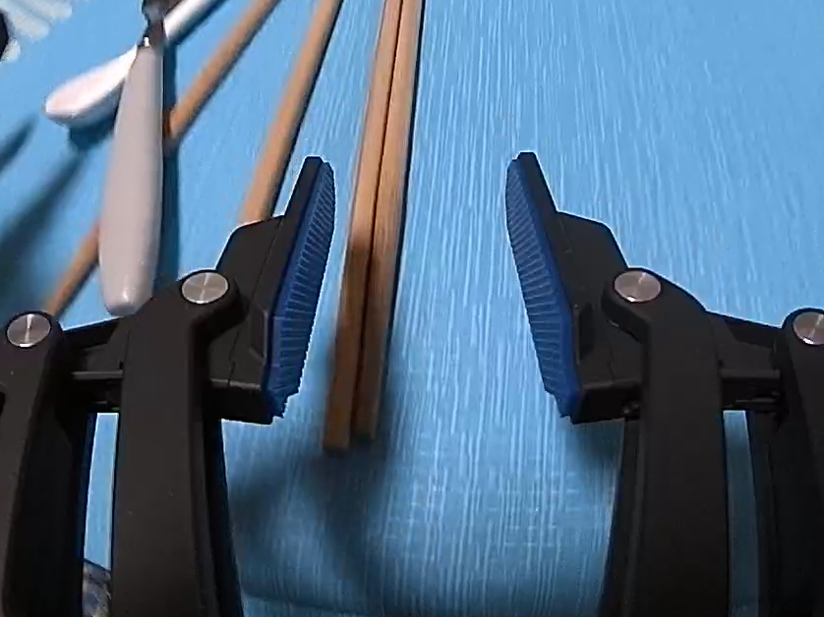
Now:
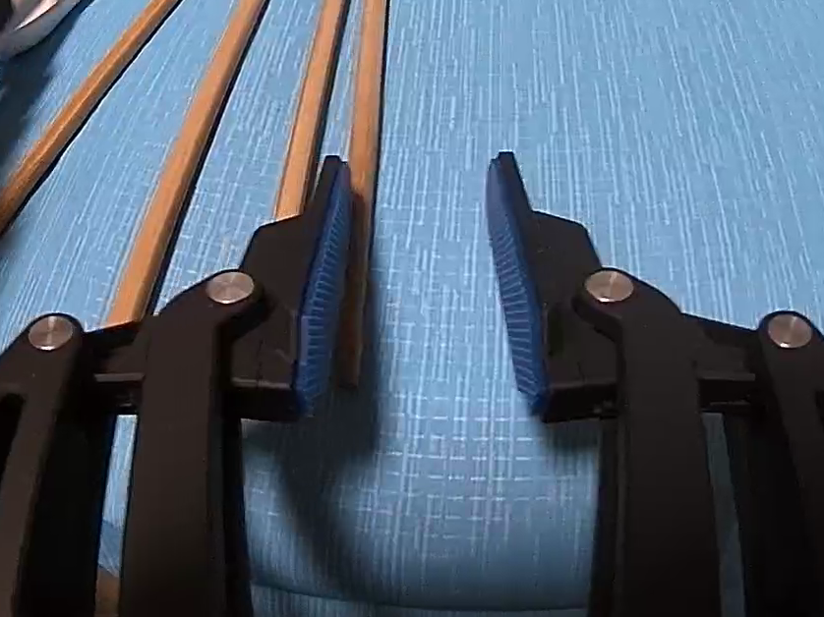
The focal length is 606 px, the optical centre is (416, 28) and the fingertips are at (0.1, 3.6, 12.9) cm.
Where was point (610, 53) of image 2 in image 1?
[647, 112]
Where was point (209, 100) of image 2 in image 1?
[271, 170]
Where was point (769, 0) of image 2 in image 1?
[795, 48]
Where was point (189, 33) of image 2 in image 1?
[245, 100]
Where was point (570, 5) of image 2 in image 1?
[609, 63]
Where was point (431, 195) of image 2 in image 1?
[482, 257]
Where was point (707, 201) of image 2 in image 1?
[737, 251]
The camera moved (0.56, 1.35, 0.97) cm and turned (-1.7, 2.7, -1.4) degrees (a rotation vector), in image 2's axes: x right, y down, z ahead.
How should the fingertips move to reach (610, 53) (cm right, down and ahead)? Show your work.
Match in image 1: (647, 112)
Lens distortion: too large to triangulate
Depth by eye ≈ 16.1 cm
Right of the camera ≈ 5.3 cm
Down from the camera ≈ 0.7 cm
From the fingertips = (right, down, depth) - fingertips = (5.3, 0.7, 16.1) - (0.1, 3.6, 12.9) = (5.2, -2.9, 3.2) cm
Between the fingers? no
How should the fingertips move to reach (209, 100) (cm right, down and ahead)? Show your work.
Match in image 1: (271, 170)
Lens distortion: small
Corrected for the turn = (271, 170) rotated by (1.7, -2.7, 1.4) degrees = (238, 149)
Disparity in y = 149 - 100 = 49 px
Pixels from centre = 149 - 28 = 121 px
Depth = (focal length × move down - pixels from centre × move ahead) / disparity = (606 × 1.35 - 121 × 0.97) / 49 = (818.1 - 117.37) / 49 = 700.73 / 49 = 14.3 cm
Right of the camera ≈ -5.1 cm
Down from the camera ≈ 1.8 cm
From the fingertips = (right, down, depth) - fingertips = (-5.1, 1.8, 14.3) - (0.1, 3.6, 12.9) = (-5.2, -1.8, 1.4) cm
Between the fingers? no
